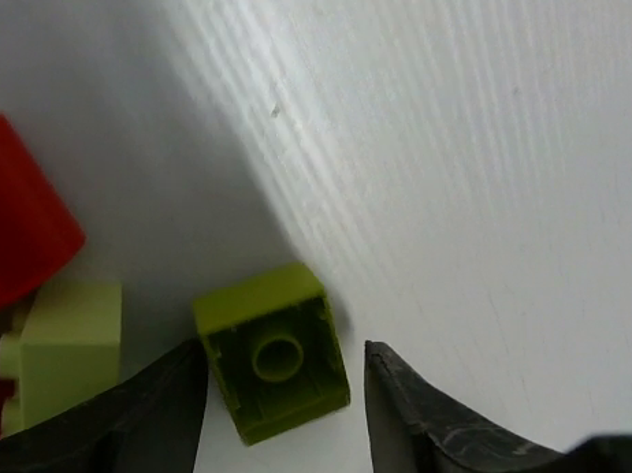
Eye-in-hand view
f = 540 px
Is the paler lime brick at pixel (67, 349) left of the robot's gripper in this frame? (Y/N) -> Y
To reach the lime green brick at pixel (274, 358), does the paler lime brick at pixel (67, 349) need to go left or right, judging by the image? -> right
